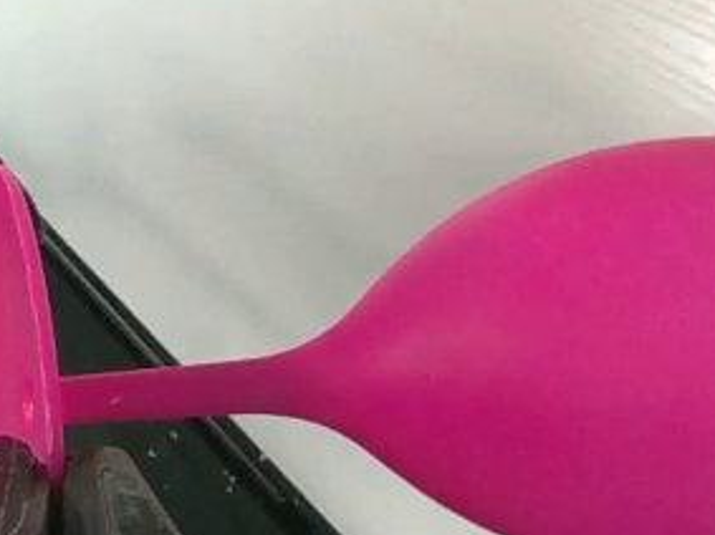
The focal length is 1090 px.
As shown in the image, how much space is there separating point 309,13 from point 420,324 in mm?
305

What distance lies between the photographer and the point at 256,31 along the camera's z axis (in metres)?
0.475

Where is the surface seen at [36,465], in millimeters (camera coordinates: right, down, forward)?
(-39, 24, 128)

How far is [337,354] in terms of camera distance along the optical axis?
0.180 metres

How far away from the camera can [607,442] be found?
17.8cm

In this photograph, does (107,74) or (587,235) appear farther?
(107,74)

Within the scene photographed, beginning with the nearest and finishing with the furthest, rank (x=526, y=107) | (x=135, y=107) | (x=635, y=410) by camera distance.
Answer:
(x=635, y=410)
(x=526, y=107)
(x=135, y=107)

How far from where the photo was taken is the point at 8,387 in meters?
0.153

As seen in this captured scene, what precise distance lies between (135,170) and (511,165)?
0.599ft

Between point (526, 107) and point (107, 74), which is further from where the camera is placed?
point (107, 74)

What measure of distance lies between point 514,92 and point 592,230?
23.0cm

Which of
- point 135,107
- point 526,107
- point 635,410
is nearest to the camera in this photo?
point 635,410

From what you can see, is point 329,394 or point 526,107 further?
point 526,107

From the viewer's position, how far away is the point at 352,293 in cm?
42.9

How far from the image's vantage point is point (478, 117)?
41.3cm

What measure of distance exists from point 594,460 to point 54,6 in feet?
1.480

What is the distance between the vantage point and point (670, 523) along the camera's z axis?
0.597 ft

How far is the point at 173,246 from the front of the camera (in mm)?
482

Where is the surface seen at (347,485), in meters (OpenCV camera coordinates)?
(-0.005, 0.082, 0.418)

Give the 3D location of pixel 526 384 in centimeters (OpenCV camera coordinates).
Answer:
(2.4, 1.8, 17.7)

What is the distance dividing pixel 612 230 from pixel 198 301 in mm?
306

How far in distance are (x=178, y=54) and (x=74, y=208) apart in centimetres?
9.1

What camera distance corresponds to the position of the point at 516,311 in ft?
0.584
